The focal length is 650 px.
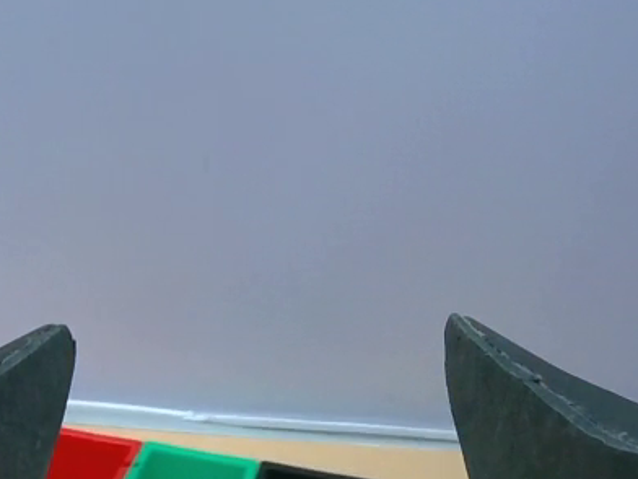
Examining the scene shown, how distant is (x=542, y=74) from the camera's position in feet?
2.00

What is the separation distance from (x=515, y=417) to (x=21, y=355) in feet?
0.29

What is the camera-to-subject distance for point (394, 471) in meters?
0.74

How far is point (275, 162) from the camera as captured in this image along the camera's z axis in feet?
2.15

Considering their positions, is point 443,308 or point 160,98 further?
point 443,308

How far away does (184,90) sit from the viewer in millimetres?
624

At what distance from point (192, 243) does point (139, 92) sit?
6.77 inches

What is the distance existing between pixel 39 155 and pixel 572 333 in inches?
24.03

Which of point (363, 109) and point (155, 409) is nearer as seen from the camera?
point (363, 109)

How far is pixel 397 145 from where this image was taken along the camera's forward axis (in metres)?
0.64

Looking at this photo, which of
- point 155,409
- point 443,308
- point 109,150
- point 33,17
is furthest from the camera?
point 155,409

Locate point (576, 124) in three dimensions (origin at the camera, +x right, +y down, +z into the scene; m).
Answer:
(0.245, -0.109, 0.628)

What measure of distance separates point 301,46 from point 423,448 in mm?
489

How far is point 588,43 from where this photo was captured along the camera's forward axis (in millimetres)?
595

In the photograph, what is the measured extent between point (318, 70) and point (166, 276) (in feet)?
0.94

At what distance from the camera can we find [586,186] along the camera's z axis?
0.65 meters

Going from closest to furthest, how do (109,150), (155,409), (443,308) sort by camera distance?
(109,150)
(443,308)
(155,409)

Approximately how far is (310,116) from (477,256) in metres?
0.23

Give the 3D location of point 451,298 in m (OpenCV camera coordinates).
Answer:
(0.145, 0.066, 0.718)

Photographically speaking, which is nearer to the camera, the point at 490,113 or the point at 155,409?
the point at 490,113

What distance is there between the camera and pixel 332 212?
677mm

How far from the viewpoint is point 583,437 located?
0.08 metres

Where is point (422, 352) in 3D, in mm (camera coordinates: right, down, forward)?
(118, 131, 751)
